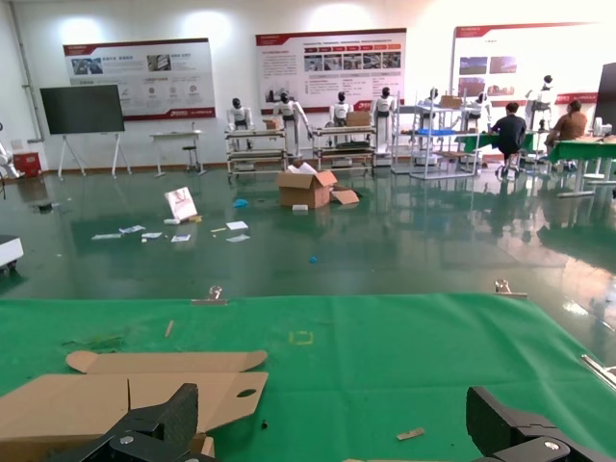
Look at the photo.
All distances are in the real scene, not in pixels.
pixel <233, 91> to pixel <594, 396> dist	691 centimetres.
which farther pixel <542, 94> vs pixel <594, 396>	Pixel <542, 94>.
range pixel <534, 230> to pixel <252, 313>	405 centimetres.
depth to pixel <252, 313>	71 centimetres.
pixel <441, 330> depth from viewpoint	63 centimetres.
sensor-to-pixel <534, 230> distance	393 centimetres.
